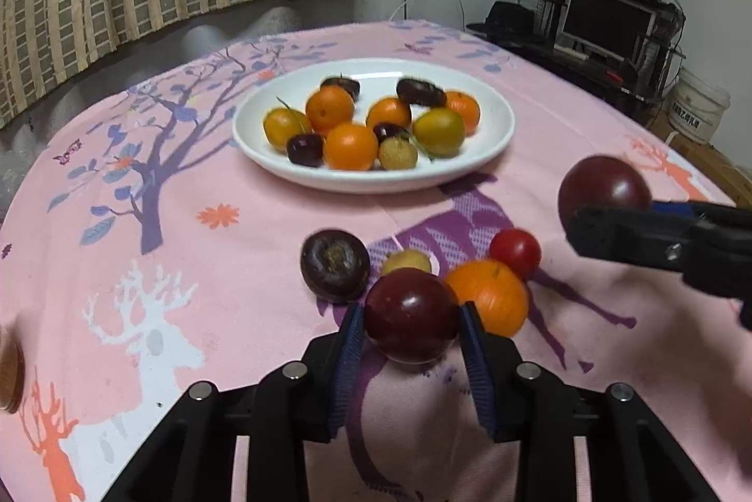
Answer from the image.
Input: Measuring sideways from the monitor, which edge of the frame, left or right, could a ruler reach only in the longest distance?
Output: left
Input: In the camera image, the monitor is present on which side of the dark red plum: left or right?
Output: right
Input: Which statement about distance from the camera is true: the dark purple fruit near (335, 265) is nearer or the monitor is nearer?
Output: the dark purple fruit is nearer
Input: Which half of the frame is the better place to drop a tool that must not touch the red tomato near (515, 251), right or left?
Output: left
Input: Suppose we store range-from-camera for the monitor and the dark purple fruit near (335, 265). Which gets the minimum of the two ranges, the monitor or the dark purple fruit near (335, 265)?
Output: the dark purple fruit
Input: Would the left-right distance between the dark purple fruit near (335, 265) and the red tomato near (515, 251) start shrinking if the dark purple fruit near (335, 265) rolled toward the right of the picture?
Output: yes
